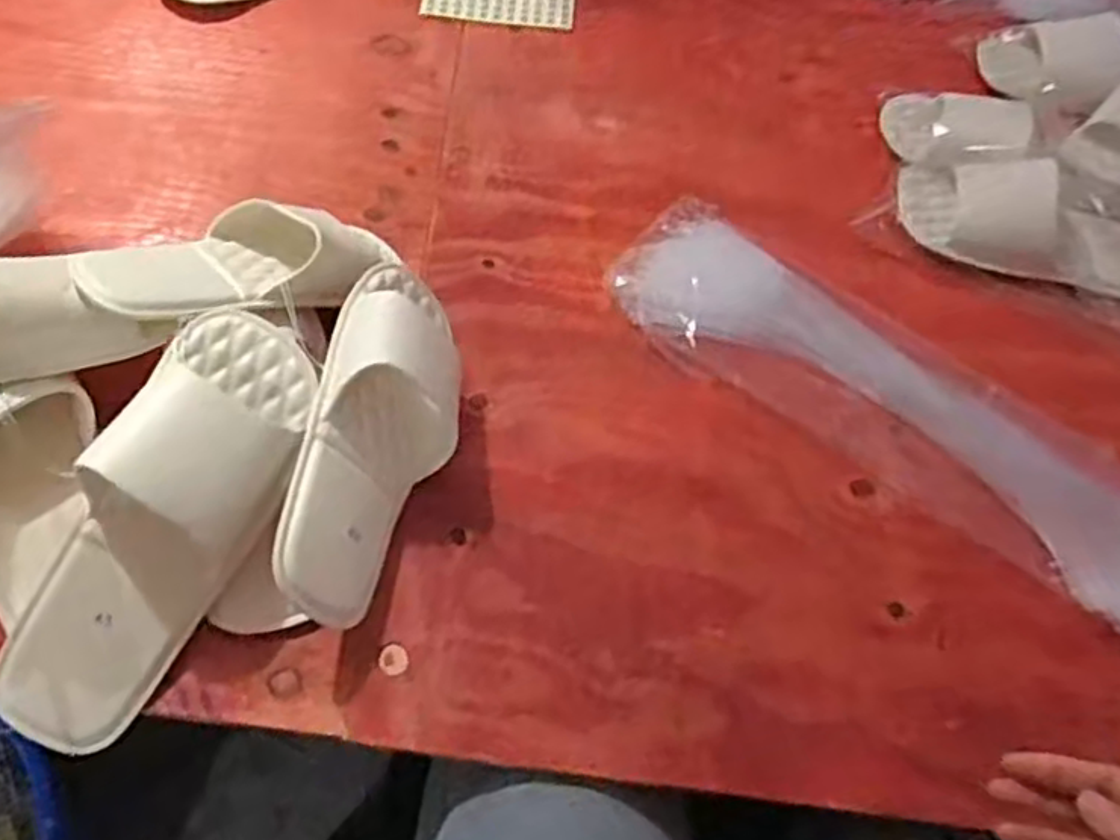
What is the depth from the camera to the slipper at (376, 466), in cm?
59.7
